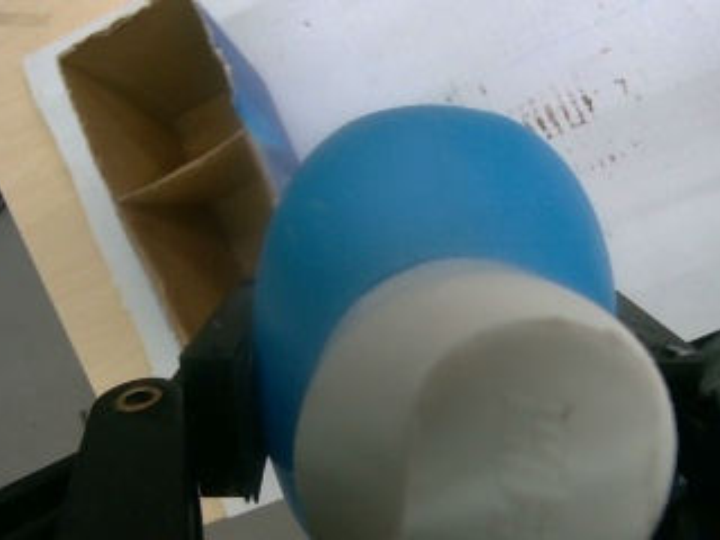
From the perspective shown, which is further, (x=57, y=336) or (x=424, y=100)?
(x=57, y=336)

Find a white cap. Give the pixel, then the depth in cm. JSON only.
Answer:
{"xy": [482, 399], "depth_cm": 5.2}

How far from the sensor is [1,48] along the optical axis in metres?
0.498

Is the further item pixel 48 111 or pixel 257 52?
pixel 48 111

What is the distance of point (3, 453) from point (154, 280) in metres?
1.333

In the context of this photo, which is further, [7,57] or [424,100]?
[7,57]

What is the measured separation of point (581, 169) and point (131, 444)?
1.497ft

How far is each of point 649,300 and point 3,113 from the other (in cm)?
66.2

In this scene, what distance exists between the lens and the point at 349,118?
45.6 cm

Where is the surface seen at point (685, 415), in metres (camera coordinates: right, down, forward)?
(0.050, 0.022, 0.074)

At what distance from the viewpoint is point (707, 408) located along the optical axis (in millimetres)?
69

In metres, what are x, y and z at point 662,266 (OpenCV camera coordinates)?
(0.276, -0.003, 0.438)

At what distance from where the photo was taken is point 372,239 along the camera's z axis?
0.239 feet

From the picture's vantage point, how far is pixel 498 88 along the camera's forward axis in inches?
17.37

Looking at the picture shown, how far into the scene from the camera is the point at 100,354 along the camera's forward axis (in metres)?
0.521

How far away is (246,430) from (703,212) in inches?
19.22

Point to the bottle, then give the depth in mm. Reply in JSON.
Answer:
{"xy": [433, 226], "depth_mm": 72}

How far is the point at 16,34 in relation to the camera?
494 millimetres

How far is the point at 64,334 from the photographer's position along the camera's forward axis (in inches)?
48.61
